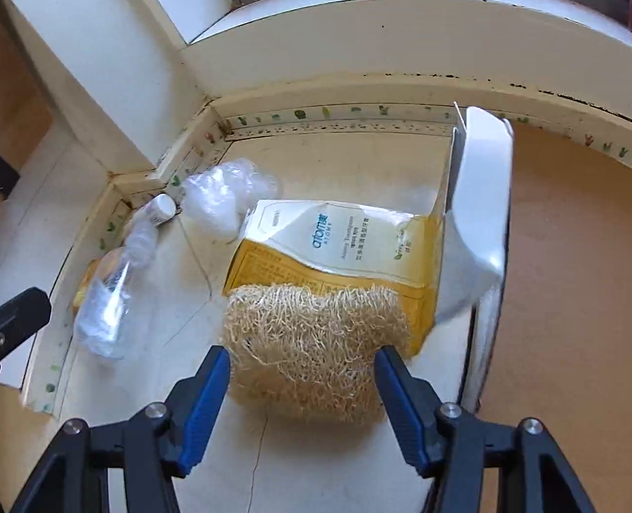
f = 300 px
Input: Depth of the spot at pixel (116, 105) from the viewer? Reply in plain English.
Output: Maybe 18.8 centimeters.
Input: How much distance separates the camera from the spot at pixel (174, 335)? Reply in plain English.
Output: It's about 19.7 centimeters away.
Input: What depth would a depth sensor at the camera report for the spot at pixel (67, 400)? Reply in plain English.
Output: 19.7 centimeters or so.
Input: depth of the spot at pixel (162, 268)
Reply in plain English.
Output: That's 23.4 centimeters.
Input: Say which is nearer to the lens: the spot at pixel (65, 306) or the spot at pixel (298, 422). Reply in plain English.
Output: the spot at pixel (298, 422)
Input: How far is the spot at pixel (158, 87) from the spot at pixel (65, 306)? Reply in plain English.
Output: 23.6 centimeters
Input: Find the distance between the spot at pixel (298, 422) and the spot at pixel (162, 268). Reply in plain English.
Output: They're about 17.0 centimeters apart.
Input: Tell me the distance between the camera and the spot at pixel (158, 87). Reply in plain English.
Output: Roughly 22.2 centimeters from the viewpoint.
